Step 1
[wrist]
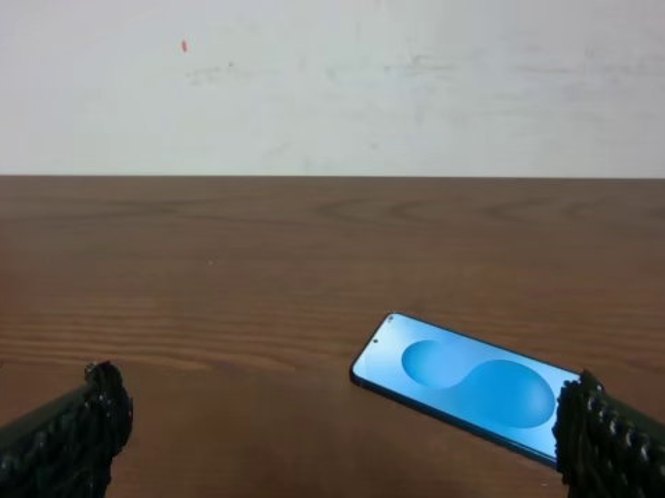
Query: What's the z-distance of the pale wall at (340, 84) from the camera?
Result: 22.0 in
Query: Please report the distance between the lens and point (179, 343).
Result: 13.5 in
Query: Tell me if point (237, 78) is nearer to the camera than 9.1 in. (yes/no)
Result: no
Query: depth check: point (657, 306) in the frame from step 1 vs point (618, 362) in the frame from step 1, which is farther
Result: point (657, 306) in the frame from step 1
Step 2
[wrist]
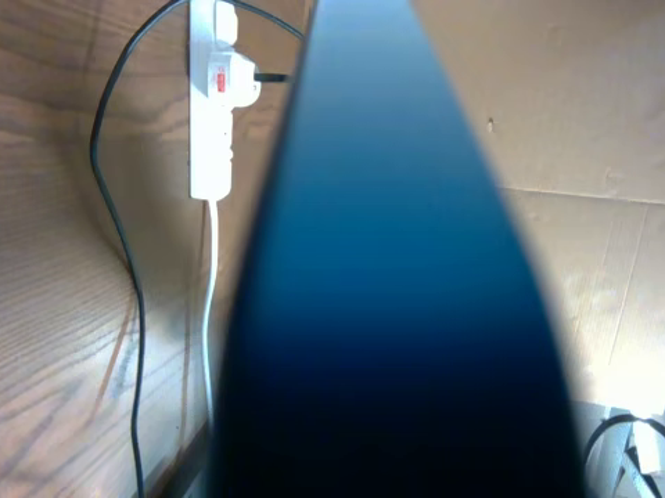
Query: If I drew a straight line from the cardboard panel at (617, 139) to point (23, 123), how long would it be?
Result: 33.4 in
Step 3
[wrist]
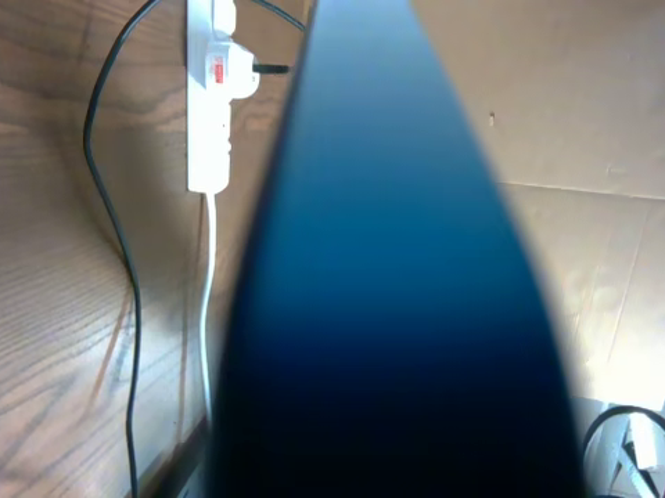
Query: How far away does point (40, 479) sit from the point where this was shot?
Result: 12.8 in
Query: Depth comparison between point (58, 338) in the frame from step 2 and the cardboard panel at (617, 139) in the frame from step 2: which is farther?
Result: the cardboard panel at (617, 139) in the frame from step 2
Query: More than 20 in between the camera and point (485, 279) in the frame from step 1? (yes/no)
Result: no
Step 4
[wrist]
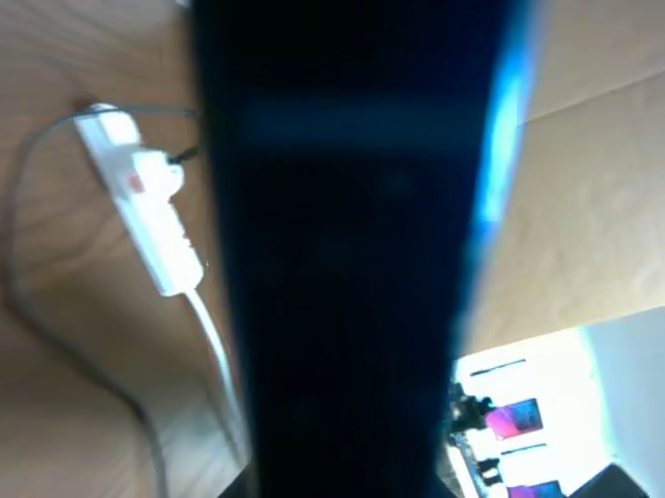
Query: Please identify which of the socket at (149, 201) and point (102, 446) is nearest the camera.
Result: point (102, 446)
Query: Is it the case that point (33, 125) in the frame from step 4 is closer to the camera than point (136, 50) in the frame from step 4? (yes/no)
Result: yes
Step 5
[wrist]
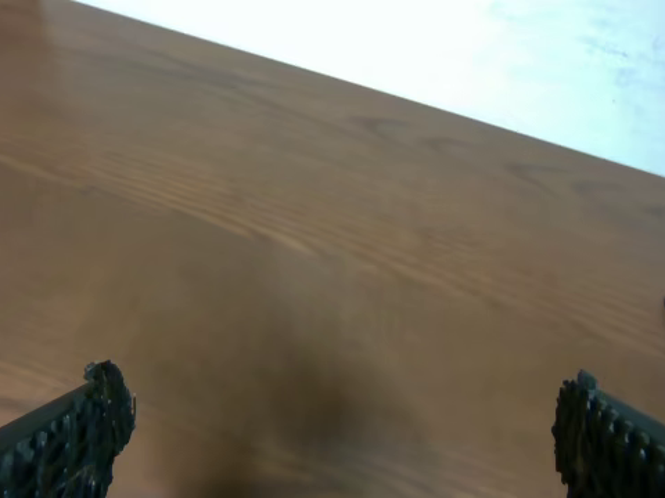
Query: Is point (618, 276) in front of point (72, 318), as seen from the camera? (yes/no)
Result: no
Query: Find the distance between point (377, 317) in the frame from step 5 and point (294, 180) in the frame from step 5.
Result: 7.1 in
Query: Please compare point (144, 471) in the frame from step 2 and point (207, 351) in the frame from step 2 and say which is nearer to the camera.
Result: point (144, 471) in the frame from step 2
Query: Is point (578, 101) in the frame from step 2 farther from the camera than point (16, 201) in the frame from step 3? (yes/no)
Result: yes
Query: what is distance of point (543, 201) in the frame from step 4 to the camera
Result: 31.7 in
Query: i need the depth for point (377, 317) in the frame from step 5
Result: 14.6 in
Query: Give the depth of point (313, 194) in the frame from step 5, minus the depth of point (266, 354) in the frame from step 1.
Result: 5.2 in
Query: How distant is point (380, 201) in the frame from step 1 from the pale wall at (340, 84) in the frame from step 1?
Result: 6.1 in
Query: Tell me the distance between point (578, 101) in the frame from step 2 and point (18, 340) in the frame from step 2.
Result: 33.4 in
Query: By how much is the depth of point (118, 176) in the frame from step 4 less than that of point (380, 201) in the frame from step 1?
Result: 4.1 in
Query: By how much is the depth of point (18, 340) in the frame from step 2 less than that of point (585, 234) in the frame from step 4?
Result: 20.4 in
